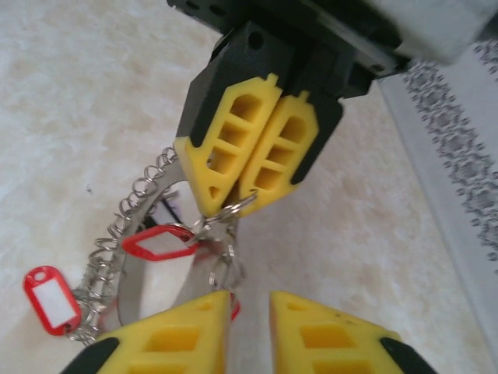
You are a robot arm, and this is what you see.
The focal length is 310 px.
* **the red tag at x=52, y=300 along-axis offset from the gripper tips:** 3in
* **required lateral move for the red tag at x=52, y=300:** left
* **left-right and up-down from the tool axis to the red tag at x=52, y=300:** left 5in, then down 3in
